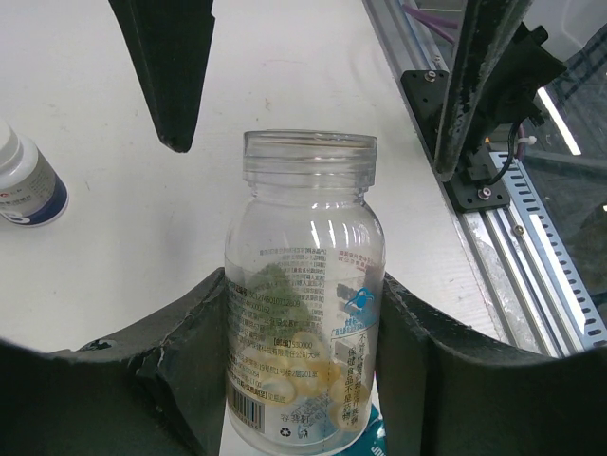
* **depth to the point at (395, 180) (inches):** 15.6
* **depth reading for the point at (243, 302) (inches):** 4.1
* **depth of the point at (311, 168) (inches):** 3.8
* **measured distance the point at (395, 180) to the point at (311, 168) (inches):** 12.5
* **estimated depth of the point at (90, 85) (inches):** 14.5
* **the point at (196, 317) vs the point at (101, 270) farther:** point at (101, 270)
* **the point at (190, 352) depth (inches):** 3.4
